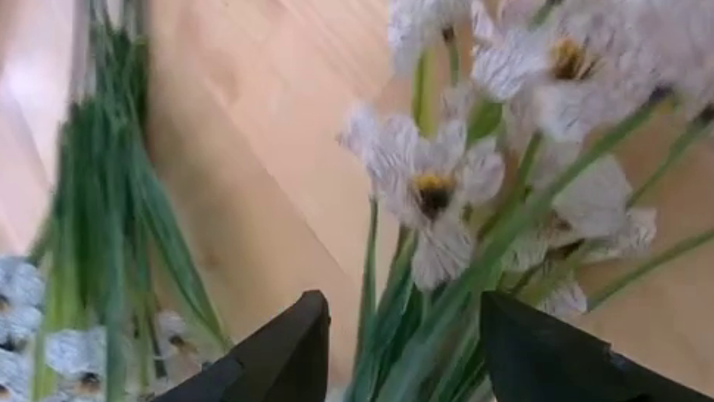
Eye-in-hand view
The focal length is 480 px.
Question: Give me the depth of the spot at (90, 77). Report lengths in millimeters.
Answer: Its depth is about 225mm.

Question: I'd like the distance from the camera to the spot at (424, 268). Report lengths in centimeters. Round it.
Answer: It's roughly 10cm from the lens.

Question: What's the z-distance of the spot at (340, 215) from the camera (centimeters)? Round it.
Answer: 16cm or so.

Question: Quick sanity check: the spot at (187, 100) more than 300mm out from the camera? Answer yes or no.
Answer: No.

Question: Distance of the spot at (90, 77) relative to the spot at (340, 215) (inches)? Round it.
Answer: Roughly 6in in a straight line.

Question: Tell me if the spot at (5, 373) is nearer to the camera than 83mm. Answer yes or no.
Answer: No.

